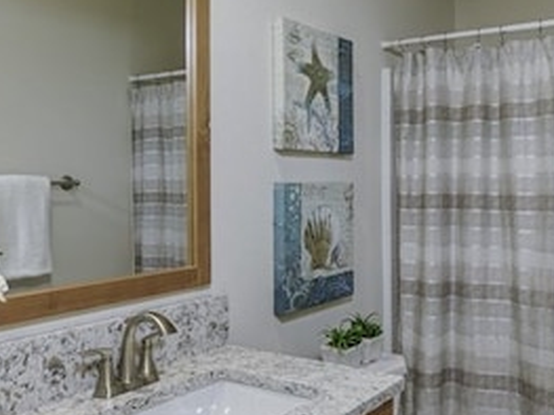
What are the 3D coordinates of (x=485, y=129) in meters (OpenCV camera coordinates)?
(0.80, -0.30, 2.14)

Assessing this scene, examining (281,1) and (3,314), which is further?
(281,1)

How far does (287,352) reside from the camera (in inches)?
74.6

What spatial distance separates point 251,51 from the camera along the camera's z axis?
1727 mm

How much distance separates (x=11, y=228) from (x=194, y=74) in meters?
0.59

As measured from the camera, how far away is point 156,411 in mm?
1313

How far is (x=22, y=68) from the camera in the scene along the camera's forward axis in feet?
4.12

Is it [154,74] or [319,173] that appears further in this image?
[319,173]

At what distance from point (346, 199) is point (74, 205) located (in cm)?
104

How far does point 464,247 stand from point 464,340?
36 cm

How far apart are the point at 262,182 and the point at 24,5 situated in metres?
0.79

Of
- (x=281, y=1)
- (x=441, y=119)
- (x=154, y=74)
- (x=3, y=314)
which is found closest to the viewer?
(x=3, y=314)

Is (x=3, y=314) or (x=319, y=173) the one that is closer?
(x=3, y=314)

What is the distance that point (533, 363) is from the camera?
2034 mm

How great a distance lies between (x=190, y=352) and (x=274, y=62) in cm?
88

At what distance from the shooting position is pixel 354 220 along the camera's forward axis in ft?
7.26

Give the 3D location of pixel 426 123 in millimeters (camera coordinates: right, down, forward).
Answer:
(607, -339, 2271)

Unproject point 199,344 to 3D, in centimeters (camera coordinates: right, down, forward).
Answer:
(-19, 35, 157)

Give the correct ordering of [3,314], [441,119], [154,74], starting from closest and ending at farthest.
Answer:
1. [3,314]
2. [154,74]
3. [441,119]

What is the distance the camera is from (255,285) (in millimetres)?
1768

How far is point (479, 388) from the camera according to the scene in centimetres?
217

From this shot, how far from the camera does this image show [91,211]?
4.59 feet

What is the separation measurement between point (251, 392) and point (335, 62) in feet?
3.88
